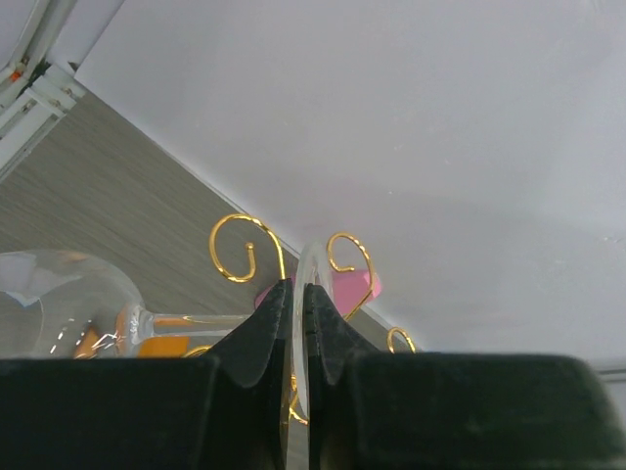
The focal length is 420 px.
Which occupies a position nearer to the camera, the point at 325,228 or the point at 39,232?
the point at 39,232

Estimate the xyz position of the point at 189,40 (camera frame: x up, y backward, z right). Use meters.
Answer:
(0.244, -0.526, -0.156)

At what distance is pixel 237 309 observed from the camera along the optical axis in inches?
26.32

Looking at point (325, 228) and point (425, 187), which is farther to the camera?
point (325, 228)

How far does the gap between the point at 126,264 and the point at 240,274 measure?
0.191 m

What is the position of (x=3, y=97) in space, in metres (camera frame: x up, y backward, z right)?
(0.178, -0.533, -0.401)

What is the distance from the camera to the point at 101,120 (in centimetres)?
59.8

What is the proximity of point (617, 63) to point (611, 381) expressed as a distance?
77.5 cm

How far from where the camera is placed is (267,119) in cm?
60.1

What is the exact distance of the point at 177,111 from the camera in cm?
61.6

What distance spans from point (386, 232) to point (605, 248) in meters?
0.344

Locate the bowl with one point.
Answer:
(7, 313)

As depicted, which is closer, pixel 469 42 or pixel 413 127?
pixel 469 42

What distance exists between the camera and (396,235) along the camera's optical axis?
29.24 inches

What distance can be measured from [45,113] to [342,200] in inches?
17.54

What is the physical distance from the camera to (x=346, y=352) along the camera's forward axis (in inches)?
3.26

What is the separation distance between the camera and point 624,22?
431mm

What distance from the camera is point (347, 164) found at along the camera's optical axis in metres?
0.637
